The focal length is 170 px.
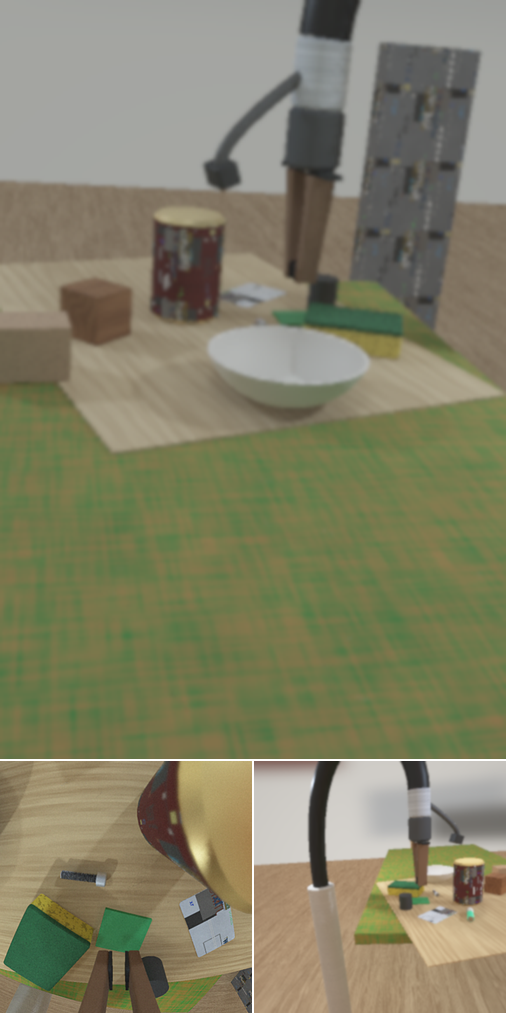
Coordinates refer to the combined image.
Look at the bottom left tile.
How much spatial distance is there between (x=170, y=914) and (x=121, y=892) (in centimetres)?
5.4

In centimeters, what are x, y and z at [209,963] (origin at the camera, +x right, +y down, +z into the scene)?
(11.1, 10.2, 19.8)

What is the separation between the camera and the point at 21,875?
0.487 ft

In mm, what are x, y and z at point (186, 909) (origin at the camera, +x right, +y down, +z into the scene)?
(61, 23, 166)

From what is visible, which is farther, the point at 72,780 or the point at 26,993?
the point at 26,993

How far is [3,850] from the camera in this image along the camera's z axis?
0.14 m

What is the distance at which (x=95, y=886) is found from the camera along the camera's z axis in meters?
0.15

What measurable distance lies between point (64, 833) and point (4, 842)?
6.5 cm

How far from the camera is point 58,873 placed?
0.15 metres

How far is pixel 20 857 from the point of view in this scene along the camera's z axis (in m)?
0.14

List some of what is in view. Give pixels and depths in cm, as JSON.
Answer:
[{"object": "card", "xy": [208, 921], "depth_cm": 17.3}, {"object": "cylinder", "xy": [156, 975], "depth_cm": 15.8}, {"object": "bolt", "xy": [85, 877], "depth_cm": 14.2}, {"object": "can", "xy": [224, 827], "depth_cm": 3.5}, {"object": "tile", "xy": [122, 930], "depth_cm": 16.8}, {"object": "sponge", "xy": [47, 943], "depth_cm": 14.0}]

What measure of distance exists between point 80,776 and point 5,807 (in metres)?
0.08

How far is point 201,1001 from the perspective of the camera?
1.30 m

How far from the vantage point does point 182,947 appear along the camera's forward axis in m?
0.18

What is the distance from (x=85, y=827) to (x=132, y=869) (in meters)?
0.05

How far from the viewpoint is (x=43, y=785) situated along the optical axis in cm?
12.2
